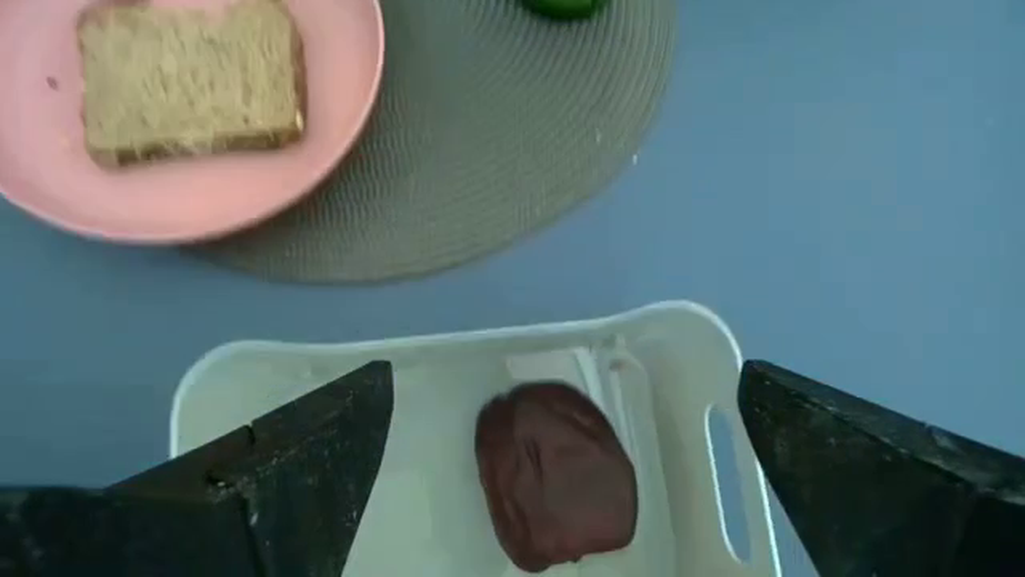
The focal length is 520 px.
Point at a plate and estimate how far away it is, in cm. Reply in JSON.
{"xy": [189, 199], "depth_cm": 24.8}
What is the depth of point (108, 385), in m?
0.232
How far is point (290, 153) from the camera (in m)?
0.256
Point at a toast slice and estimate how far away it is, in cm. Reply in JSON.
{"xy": [194, 72], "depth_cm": 25.1}
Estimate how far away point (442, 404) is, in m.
0.246
